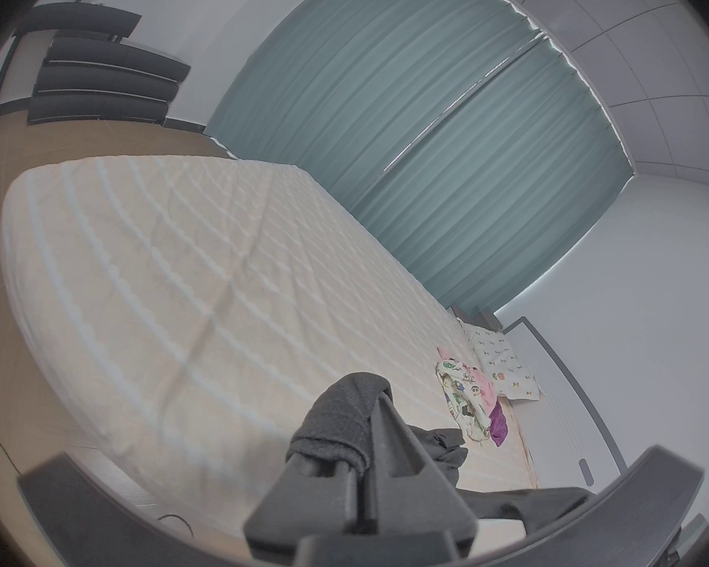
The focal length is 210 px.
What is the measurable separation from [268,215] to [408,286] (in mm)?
870

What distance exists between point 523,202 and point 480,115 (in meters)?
0.784

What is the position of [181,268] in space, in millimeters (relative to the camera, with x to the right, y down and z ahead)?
(-278, -24, 287)

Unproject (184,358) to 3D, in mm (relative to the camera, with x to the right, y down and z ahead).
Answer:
(-214, 93, 217)

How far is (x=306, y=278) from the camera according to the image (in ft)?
1.730

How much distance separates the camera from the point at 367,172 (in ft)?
5.184

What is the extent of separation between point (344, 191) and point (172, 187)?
4.785 ft

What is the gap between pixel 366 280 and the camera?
807 mm

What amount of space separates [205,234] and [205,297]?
15.5 cm

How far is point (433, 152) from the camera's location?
1.425 meters

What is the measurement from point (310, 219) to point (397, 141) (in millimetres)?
1161

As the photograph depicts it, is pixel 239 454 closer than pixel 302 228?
Yes

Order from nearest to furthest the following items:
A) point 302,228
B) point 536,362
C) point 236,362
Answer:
1. point 236,362
2. point 302,228
3. point 536,362

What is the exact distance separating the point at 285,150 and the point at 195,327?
1855 millimetres

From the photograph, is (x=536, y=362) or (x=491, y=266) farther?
(x=491, y=266)

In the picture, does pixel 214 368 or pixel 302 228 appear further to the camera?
pixel 302 228

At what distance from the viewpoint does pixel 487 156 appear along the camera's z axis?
134.7 cm

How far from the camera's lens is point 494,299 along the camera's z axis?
183.0 cm

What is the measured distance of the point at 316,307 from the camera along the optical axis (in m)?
0.479

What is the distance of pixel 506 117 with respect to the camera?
117.8 centimetres

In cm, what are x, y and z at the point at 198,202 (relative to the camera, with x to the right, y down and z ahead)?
(-35.4, -18.3, 40.2)

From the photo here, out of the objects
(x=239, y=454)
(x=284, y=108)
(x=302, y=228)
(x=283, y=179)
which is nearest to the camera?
(x=239, y=454)

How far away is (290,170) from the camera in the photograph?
1.102 m
